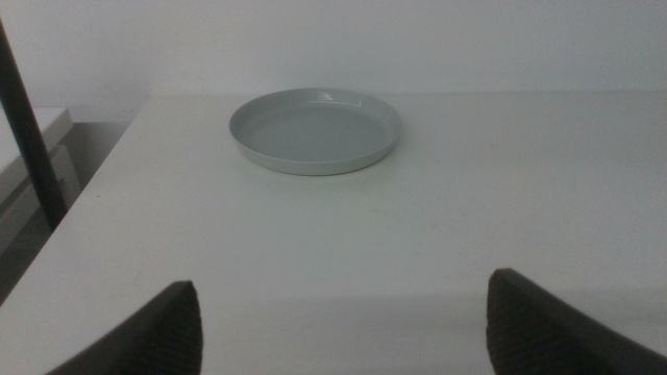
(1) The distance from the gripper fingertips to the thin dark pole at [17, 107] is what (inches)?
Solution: About 14.0 in.
